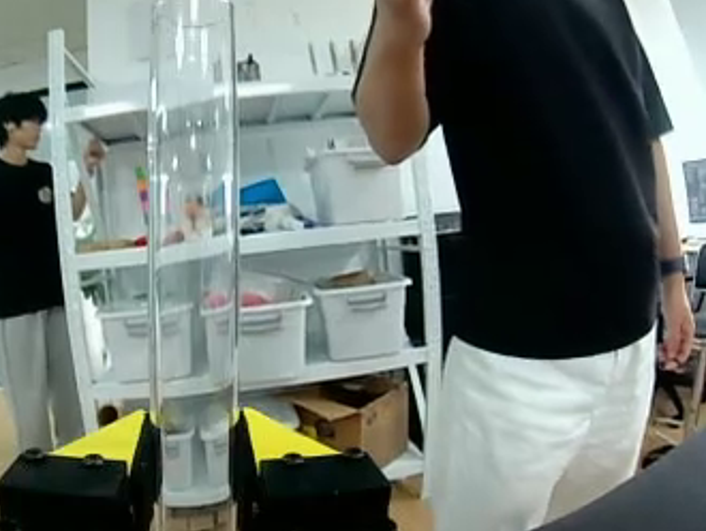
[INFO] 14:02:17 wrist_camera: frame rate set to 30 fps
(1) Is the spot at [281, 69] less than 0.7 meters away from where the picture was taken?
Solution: no
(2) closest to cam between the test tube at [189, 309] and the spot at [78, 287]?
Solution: the test tube at [189, 309]
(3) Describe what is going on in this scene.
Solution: A gripper with black and yellow jaws is at a clear, upright tube in the foreground. Behind it is a white shelving unit holding plastic bins and assorted items. One person in a black top stands close by on the right, and another stands further back on the left.
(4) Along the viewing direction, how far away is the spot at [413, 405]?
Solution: 1.64 meters
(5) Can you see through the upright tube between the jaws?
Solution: Yes, it is clear.
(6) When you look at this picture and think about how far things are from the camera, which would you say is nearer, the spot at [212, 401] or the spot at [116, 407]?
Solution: the spot at [212, 401]
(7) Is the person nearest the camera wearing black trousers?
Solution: No, they are white.
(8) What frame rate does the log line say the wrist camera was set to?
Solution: The log line says it was set to 30 fps.
